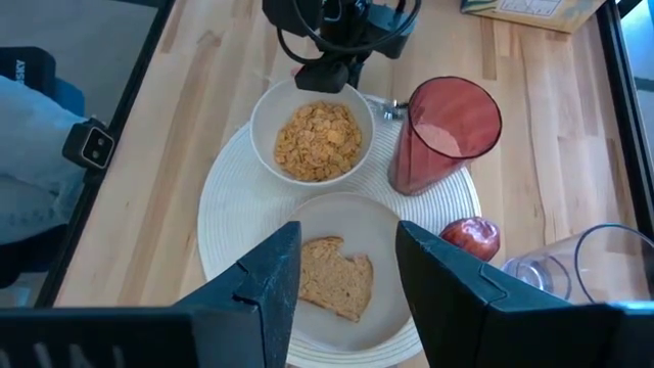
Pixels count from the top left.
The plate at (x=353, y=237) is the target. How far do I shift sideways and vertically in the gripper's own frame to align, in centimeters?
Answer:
2.2 cm to the right; 15.8 cm down.
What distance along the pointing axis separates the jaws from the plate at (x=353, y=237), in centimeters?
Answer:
27.8 cm.
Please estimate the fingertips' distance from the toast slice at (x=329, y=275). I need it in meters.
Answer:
0.304 m.
